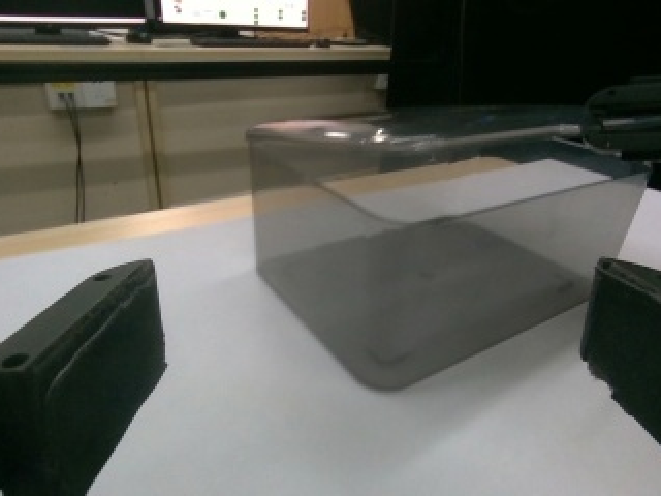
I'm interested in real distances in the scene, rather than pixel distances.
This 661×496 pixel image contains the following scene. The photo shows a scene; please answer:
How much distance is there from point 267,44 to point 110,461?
1625 mm

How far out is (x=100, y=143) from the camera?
51.11 inches

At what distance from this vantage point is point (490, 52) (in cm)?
133.1

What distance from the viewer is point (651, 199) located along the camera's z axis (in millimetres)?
526

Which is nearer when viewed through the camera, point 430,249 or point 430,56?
point 430,249

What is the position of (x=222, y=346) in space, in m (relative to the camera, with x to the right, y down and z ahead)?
(-0.063, 0.057, 0.258)

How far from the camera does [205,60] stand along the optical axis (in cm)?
104.0

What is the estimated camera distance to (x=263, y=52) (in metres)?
1.423

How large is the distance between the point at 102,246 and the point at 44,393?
0.333 m

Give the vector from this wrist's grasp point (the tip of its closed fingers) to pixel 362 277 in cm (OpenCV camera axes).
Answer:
(0.6, 0.8, 10.1)

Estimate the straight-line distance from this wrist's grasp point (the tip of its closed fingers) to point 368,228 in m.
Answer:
0.089

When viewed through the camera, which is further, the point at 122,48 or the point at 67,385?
the point at 122,48

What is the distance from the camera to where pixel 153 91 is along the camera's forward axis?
1342 millimetres

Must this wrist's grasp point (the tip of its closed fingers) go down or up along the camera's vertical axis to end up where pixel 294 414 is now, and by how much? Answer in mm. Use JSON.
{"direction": "down", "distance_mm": 74}

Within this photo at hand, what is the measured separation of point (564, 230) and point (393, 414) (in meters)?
0.137

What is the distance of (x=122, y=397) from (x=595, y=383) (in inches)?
10.08

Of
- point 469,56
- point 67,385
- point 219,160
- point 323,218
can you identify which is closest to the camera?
point 67,385

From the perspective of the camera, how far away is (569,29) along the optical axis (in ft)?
3.714

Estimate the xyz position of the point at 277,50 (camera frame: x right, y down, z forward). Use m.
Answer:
(-0.177, -0.660, 1.488)

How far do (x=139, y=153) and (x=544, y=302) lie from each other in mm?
1357

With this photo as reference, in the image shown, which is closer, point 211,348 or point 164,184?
point 211,348

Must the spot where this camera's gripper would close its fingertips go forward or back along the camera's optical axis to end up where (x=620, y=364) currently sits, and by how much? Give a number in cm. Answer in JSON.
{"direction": "back", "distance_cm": 3.0}

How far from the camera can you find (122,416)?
7.5 centimetres

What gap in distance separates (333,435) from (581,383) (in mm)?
143

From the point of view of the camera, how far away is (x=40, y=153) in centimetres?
122.0

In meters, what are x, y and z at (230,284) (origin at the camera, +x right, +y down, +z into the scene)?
(-0.071, 0.026, 0.316)

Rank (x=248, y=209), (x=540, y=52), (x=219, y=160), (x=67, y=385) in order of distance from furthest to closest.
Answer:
(x=219, y=160)
(x=540, y=52)
(x=248, y=209)
(x=67, y=385)
